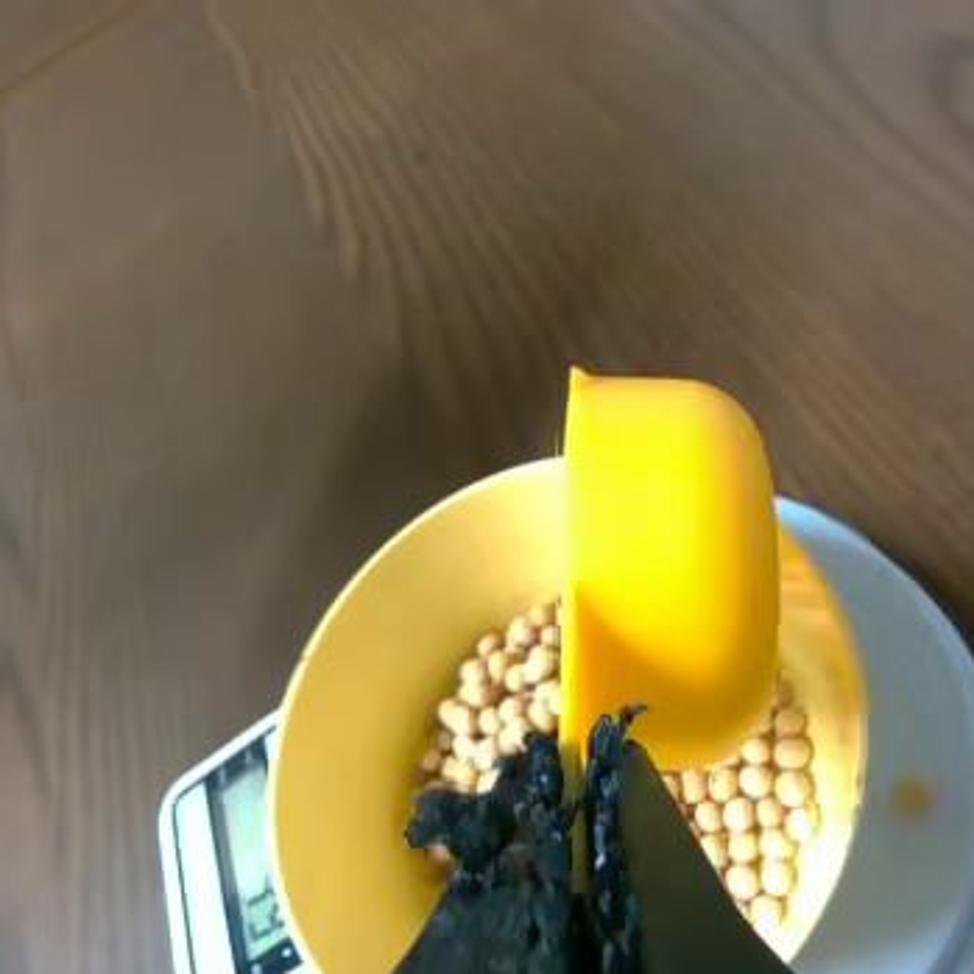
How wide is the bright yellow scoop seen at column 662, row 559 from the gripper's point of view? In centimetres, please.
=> 3.2 cm
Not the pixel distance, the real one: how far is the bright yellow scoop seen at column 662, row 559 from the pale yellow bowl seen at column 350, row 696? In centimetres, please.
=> 10.3 cm
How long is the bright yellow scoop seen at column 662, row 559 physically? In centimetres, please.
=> 6.0 cm
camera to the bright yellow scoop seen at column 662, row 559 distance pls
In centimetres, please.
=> 12.8 cm
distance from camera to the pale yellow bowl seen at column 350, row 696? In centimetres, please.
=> 20.3 cm
